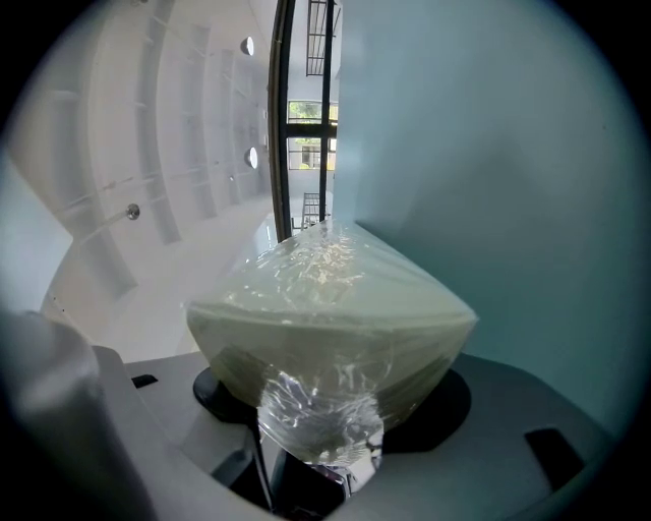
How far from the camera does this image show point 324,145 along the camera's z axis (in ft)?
1.601

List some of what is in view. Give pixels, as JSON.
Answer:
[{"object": "wrapped box", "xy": [331, 315]}]
